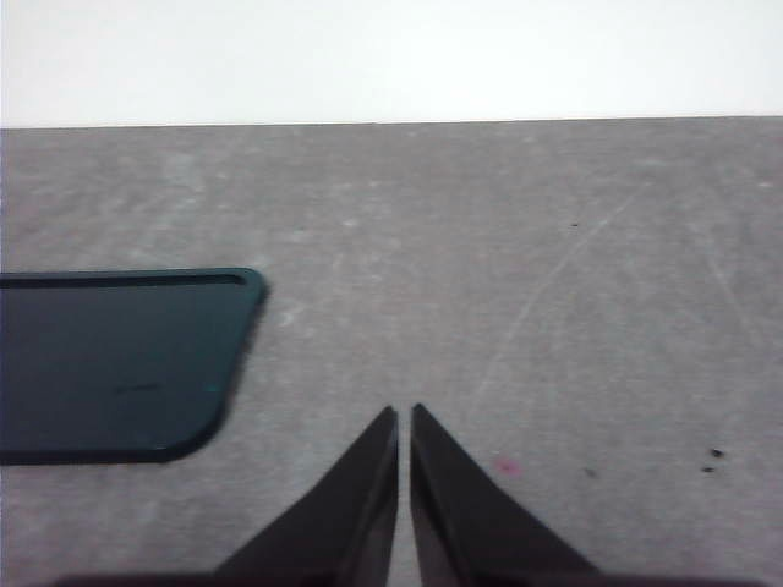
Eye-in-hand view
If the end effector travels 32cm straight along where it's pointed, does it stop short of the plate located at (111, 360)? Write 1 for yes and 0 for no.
0

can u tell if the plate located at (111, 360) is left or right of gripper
The plate located at (111, 360)? left.

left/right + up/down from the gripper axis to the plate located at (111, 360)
Move 16.5cm to the left and 7.8cm down.

